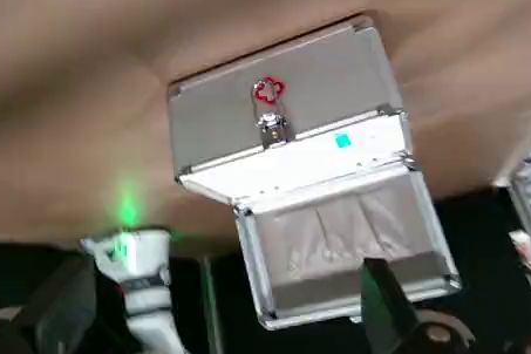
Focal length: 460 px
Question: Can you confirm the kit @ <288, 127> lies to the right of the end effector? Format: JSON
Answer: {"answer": true}

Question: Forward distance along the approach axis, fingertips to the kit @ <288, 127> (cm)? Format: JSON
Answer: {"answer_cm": 30.6}

